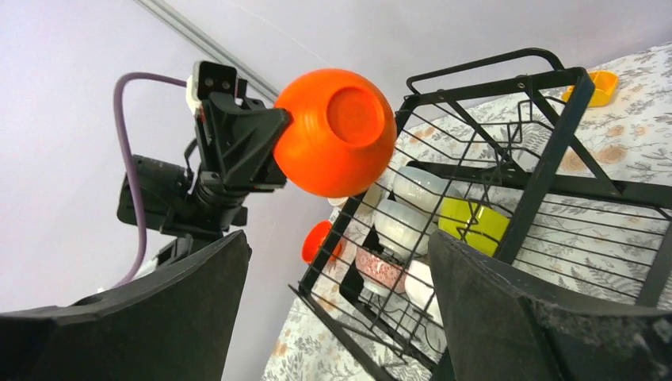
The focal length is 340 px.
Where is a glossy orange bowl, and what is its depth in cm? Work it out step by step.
Position in the image: (334, 147)
Endpoints: (333, 197), (337, 69)
Span in pixels = √((337 − 333)² + (197 − 69)²) = 128 px
Physical span ≈ 10.1 cm
Distance = focal length × physical span ÷ span in pixels = 340 × 10.1 ÷ 128 = 26.8 cm
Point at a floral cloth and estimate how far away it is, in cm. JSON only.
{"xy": [624, 132], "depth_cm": 45.0}
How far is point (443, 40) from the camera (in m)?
0.610
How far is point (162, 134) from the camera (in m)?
0.780
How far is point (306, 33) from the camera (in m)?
0.712
